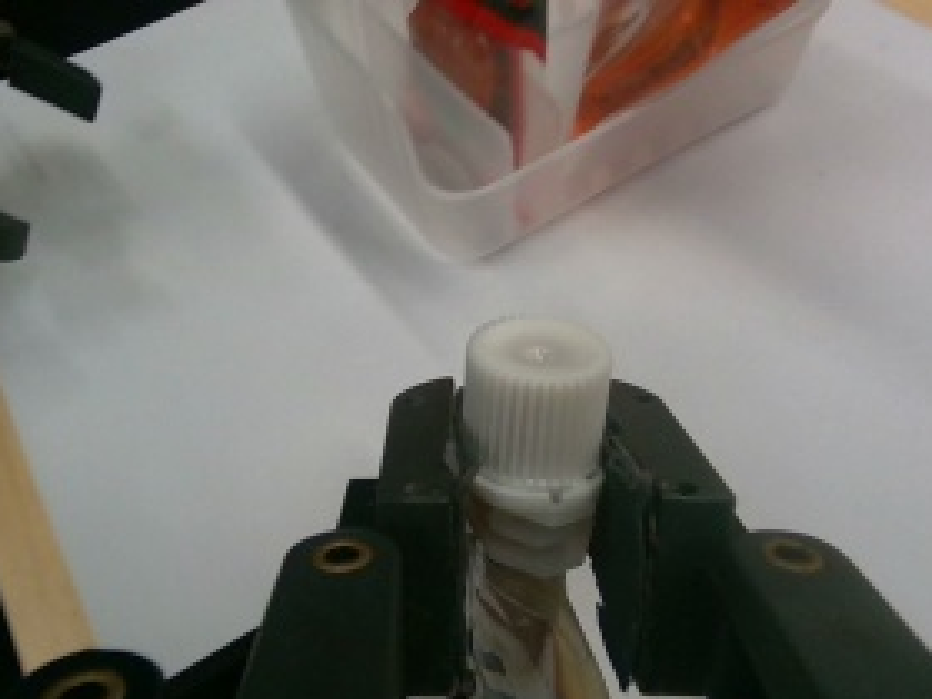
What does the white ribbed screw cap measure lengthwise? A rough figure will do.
1 inch

